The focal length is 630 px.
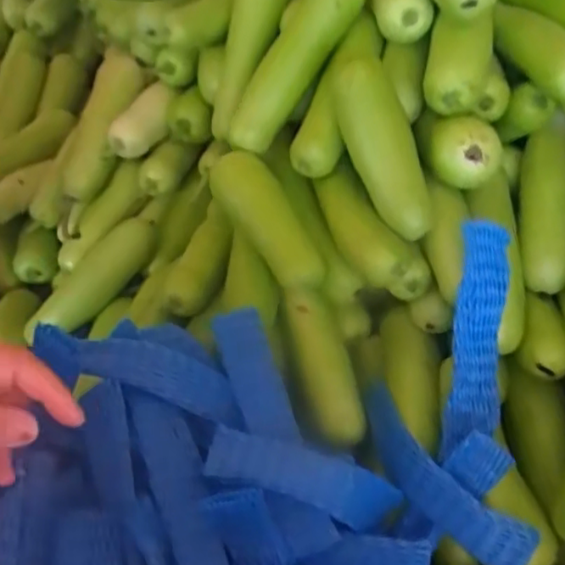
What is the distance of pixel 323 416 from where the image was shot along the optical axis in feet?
2.310

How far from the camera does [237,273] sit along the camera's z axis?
2.290ft

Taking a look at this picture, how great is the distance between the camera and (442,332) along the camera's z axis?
68.6 cm

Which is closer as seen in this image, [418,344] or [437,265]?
[437,265]

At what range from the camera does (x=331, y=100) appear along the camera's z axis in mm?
676

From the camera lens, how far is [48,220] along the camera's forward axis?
3.056 ft

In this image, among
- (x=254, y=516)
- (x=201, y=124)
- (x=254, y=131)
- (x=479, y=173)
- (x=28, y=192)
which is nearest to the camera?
(x=254, y=516)

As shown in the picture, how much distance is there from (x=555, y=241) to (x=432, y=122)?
0.593ft

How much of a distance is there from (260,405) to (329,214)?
214 millimetres

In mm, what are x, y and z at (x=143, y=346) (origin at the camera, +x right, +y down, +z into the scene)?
(-130, 60, 594)

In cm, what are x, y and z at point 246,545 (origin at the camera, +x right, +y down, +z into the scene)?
(-3.0, 21.9, 52.9)

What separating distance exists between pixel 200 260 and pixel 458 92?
34.2 cm

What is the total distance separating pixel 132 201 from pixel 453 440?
522 millimetres

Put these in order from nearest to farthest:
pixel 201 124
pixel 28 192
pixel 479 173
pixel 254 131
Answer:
pixel 479 173 < pixel 254 131 < pixel 201 124 < pixel 28 192

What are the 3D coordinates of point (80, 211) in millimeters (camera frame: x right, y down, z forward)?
(-275, -96, 860)

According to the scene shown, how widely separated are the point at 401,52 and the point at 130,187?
1.289ft

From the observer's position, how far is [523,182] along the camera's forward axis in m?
0.724

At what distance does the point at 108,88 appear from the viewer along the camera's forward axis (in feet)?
3.358

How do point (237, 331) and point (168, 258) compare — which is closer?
point (237, 331)

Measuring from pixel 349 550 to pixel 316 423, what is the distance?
172 mm

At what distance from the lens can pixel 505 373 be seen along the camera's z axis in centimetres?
66.6

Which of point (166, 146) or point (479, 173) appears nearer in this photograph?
point (479, 173)

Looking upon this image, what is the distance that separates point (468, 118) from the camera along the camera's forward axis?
64.3 centimetres
